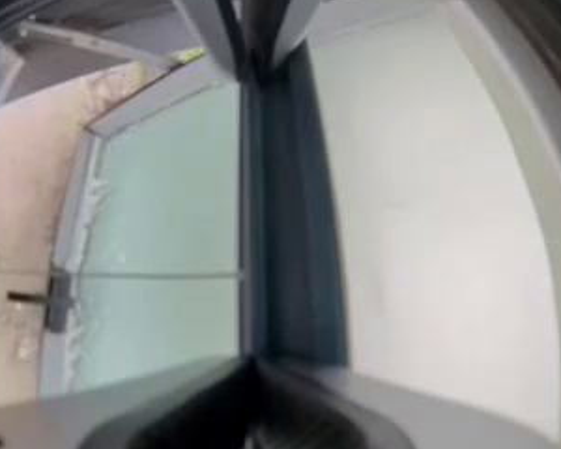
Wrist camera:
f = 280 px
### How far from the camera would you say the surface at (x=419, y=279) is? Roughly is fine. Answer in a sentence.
It's about 26 centimeters away.

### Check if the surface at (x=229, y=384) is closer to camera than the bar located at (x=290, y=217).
Yep.

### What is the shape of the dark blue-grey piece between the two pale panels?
A long, narrow strip

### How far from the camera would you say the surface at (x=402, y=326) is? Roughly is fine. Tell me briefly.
Depth: 25 centimeters.

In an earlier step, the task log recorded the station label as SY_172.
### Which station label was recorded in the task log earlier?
The recorded station label was SY_172.

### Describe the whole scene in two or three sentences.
Two pale panels, one greenish and one whitish, sit in grey frames on either side of a dark blue-grey vertical strip. A thin rod or line crosses the greenish panel, and a dark handle-like piece sticks out from its frame at the left. The dark and grey parts of a gripper show at the bottom, and a beige, rough-looking surface is visible on the far left.

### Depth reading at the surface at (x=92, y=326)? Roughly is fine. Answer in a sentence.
That's 40 centimeters.

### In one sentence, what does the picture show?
It shows a close, distorted view of two pale framed panels separated by a dark blue-grey strip, with parts of a gripper at the edge.

